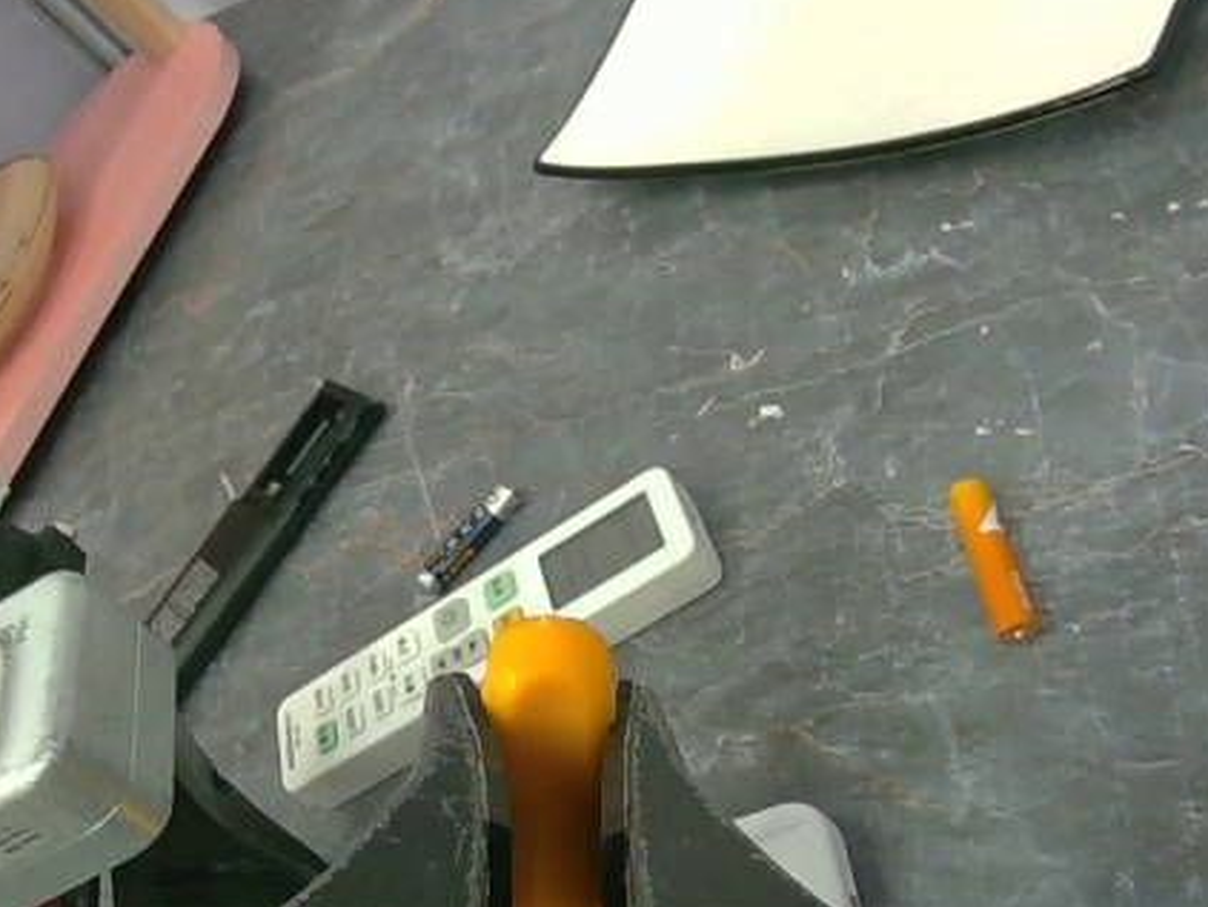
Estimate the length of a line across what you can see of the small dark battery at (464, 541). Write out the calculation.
Actual size ≈ 4.3 cm
Endpoints: (423, 590), (509, 489)
Size in pixels = √((509 − 423)² + (590 − 489)²) = 133 px
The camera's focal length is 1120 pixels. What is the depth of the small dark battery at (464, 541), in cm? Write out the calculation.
Depth = focal length × actual size ÷ size in pixels = 1120 × 4.3 ÷ 133 = 36.2 cm
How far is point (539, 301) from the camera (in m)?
0.413
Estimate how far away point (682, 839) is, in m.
0.100
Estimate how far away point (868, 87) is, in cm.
34.9
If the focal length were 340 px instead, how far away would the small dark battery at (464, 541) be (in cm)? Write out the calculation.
Depth = focal length × actual size ÷ size in pixels = 340 × 4.3 ÷ 133 = 11.0 cm
